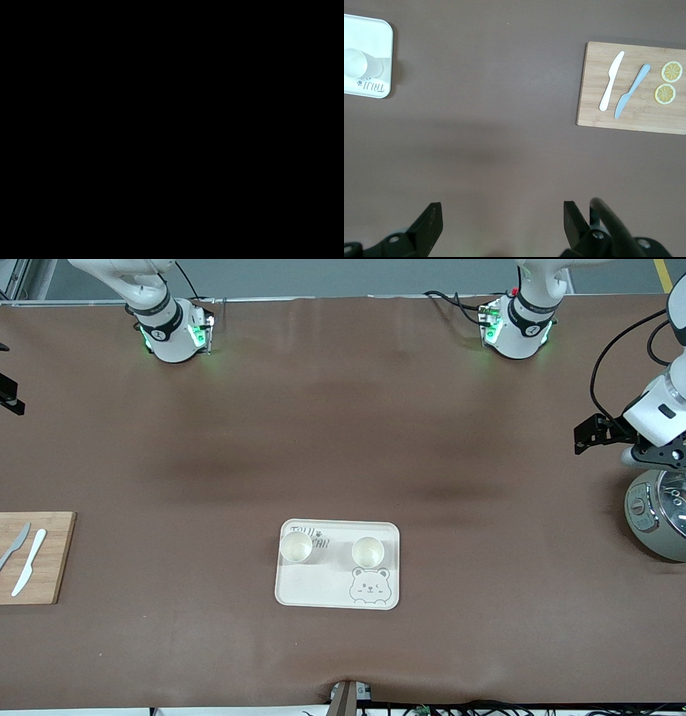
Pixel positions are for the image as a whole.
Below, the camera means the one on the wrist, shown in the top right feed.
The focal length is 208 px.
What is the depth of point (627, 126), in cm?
60.9
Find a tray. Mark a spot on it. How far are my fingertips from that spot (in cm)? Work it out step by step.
Where the fingertips would meet: at (502, 204), depth ≈ 16.4 cm
Tray: at (376, 88), depth ≈ 61.4 cm
Forward = object depth - fingertip depth = 61.4 - 16.4 = 45.0 cm
Right of the fingertips ≈ -40.8 cm
Down from the fingertips ≈ -18.2 cm
Straight-line distance = √(forward² + right² + down²) = √(45.0² + (-40.8)² + (-18.2)²) = 63.4 cm
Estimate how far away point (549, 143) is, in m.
0.636
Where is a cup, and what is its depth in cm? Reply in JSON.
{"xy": [355, 63], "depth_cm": 60.2}
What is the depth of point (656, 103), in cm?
59.8
